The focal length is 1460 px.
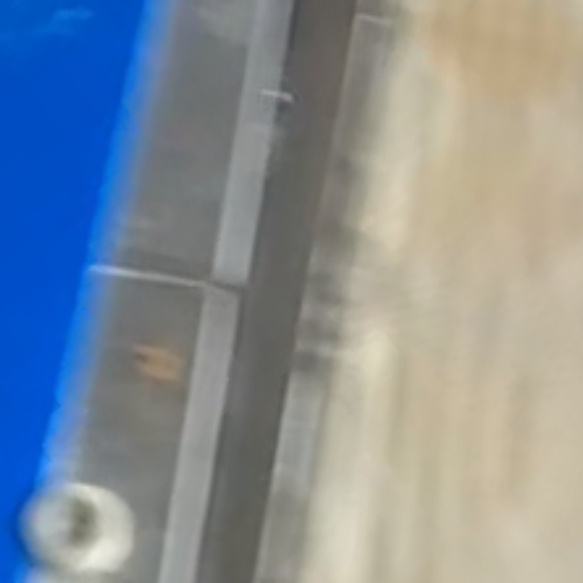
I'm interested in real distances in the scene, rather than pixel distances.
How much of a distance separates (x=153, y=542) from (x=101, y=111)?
0.629 ft

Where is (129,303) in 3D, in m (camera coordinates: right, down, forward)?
(-0.064, 0.005, 0.578)

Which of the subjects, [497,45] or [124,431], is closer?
[124,431]

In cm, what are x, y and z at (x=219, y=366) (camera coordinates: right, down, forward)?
(-2.8, 2.9, 57.1)

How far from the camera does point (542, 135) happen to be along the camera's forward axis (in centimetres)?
63.8

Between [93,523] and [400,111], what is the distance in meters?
0.23

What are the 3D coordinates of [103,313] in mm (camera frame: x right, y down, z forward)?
(-74, 9, 574)

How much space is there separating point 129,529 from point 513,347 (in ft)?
0.55

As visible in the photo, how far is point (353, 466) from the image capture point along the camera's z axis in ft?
1.77

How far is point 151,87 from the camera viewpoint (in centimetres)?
63.4

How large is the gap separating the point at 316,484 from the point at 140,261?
11.8 cm

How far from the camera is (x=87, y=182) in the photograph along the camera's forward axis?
0.60 metres

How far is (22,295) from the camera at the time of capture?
56.9 cm

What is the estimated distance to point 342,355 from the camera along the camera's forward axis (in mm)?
566

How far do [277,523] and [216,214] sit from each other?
0.14 meters

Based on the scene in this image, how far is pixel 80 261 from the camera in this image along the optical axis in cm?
58.4

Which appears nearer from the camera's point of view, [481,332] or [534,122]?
[481,332]

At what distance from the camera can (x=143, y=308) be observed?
1.895 ft

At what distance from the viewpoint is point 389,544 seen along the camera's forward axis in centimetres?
52.5

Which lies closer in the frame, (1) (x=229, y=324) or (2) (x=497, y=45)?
(1) (x=229, y=324)

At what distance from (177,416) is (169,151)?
0.12 metres
